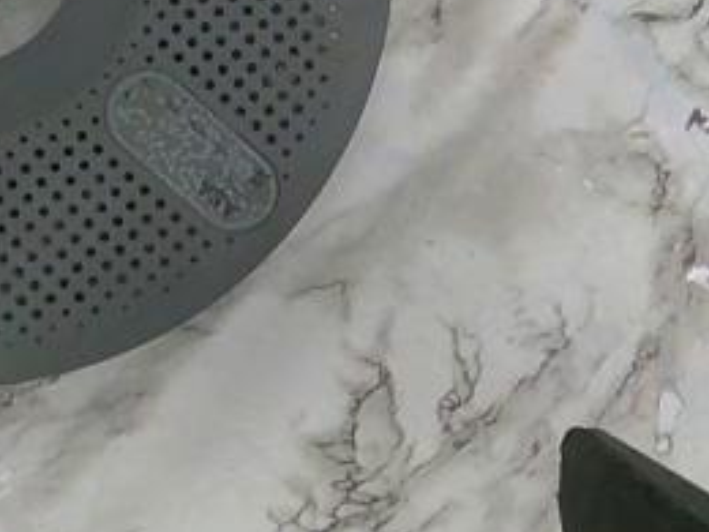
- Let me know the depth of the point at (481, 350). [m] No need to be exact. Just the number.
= 0.32
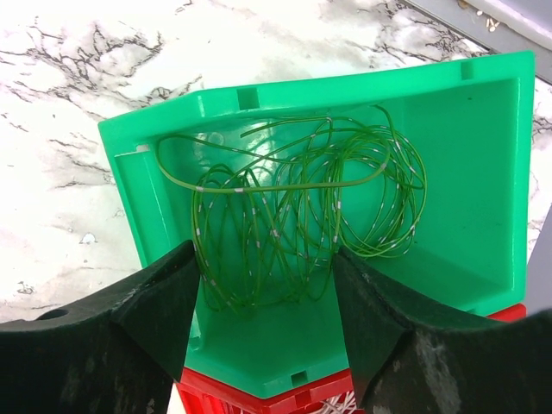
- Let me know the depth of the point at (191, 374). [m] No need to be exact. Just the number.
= 0.16
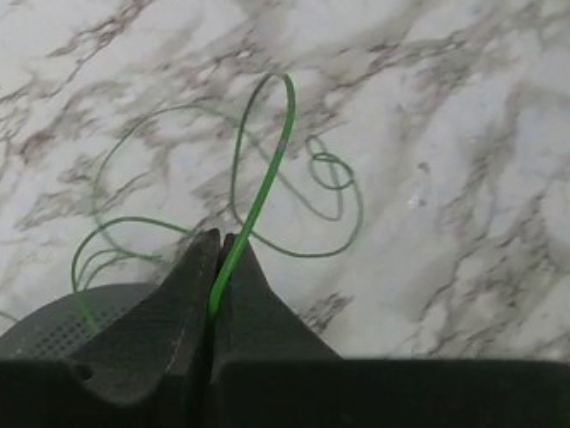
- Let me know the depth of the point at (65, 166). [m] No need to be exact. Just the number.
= 0.44
